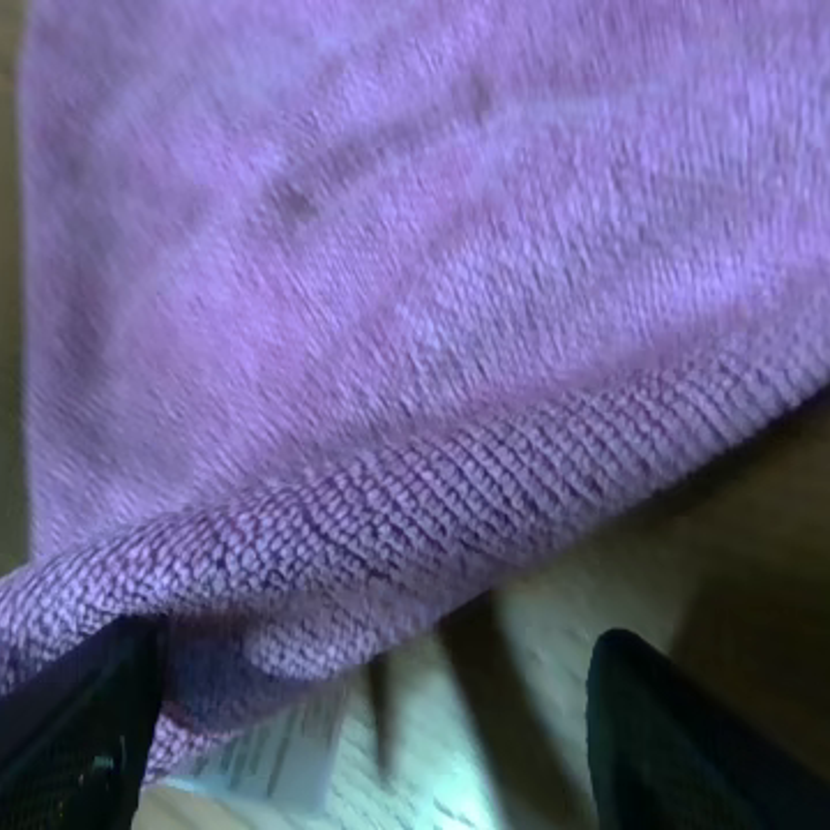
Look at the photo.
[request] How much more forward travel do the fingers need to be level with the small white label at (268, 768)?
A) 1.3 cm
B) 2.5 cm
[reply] B) 2.5 cm
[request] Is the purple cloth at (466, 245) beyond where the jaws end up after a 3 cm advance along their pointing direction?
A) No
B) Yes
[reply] B) Yes
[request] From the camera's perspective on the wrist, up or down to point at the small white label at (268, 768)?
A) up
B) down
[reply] B) down
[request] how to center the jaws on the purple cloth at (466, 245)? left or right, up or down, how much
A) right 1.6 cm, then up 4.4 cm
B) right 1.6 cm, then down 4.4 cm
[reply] A) right 1.6 cm, then up 4.4 cm
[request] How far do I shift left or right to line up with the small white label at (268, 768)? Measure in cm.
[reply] Left 1.9 cm
